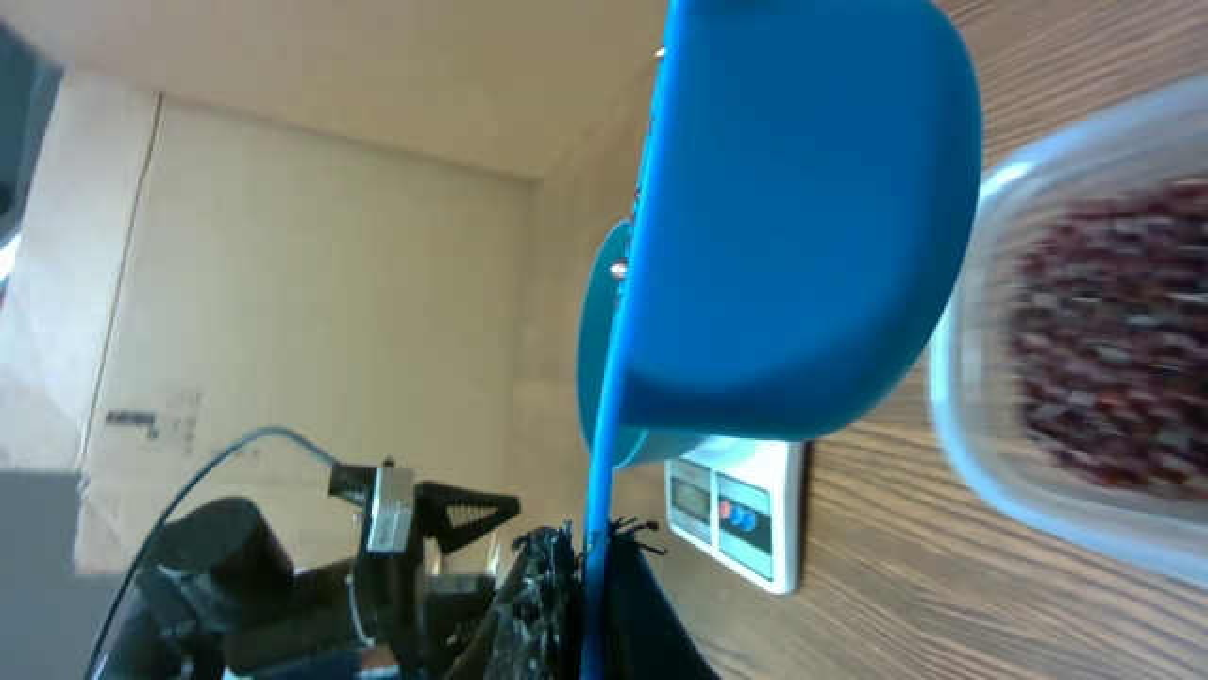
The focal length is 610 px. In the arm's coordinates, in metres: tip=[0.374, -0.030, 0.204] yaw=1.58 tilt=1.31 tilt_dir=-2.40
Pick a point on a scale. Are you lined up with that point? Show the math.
Scale: at (737, 480)
Going straight down, the gripper lands at: (1158, 570)
Error right in the image ≈ -0.252 m
Error up in the image ≈ 0.058 m
Image right, in the arm's axes = (cos(yaw), sin(yaw)) = (cos(1.58), sin(1.58)) = (-0.009, 1.000)
Image up, in the arm's axes = (-sin(yaw), cos(yaw)) = (-1.000, -0.009)
Move = error right × image right + error up × image up = -0.252 × (-0.009, 1.000) + 0.058 × (-1.000, -0.009) = (-0.056, -0.253) m
Goal = tip + move = (0.374, -0.030) + (-0.056, -0.253) = (0.318, -0.283) m
Distance to move = √((-0.056)² + (-0.253)²) = 0.259 m
Lined up (within 0.02 m)? 0.259 ≥ 0.02, so no
